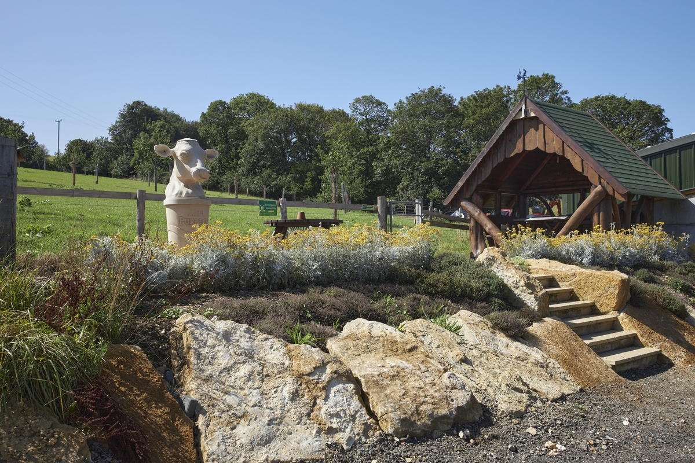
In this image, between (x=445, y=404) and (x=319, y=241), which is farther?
(x=319, y=241)

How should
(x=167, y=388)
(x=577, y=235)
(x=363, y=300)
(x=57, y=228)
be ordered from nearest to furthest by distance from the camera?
(x=167, y=388), (x=363, y=300), (x=577, y=235), (x=57, y=228)

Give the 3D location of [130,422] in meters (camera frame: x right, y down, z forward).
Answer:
(-1.50, 1.32, 3.33)

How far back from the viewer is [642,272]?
9.96m

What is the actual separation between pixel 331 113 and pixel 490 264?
50.7 m

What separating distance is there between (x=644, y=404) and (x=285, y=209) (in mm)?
9189

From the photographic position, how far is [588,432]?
4.78 meters

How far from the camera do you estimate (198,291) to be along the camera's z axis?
19.9 ft

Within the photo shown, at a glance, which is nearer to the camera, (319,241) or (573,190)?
(319,241)

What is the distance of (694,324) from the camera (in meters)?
8.95

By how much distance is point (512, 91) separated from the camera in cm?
4291

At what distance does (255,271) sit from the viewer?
21.4 feet

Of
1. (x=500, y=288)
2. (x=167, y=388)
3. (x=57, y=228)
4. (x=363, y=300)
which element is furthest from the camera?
(x=57, y=228)

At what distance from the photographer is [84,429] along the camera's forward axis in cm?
317

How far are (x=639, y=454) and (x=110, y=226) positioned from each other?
48.5 feet

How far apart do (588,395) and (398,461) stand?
10.2 ft

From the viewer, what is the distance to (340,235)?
7367 millimetres

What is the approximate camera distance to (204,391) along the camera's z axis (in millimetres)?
3949

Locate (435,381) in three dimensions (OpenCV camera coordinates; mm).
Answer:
(872, 1494, 4785)

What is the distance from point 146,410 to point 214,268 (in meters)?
2.71

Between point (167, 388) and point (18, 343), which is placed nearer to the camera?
point (18, 343)

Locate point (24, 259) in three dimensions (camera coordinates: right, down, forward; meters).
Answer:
(-3.34, 0.29, 4.98)

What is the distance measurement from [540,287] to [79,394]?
22.2 ft
